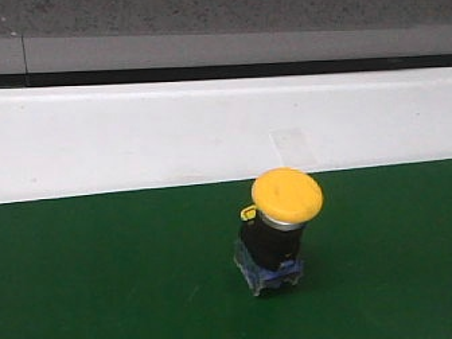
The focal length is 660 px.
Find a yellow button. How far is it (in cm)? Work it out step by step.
Position in the image: (285, 194)
Edges: (253, 184), (320, 206)
Size in the image = sqrt((320 - 253)**2 + (206 - 184)**2) = 71 px
Actual size ~ 3.7 cm
Depth = focal length * actual size / size in the image = 660 * 3.7 / 71 = 34.4 cm
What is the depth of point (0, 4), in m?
0.527
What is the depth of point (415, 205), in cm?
45.3
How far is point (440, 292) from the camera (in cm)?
40.9
